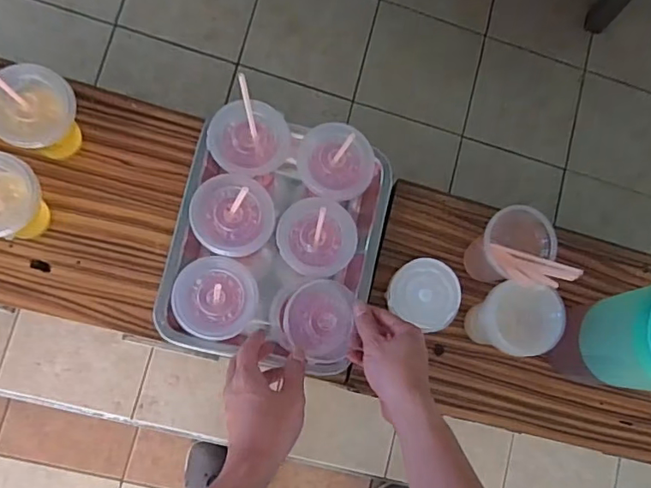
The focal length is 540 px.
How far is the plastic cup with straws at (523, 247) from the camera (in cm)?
68.0
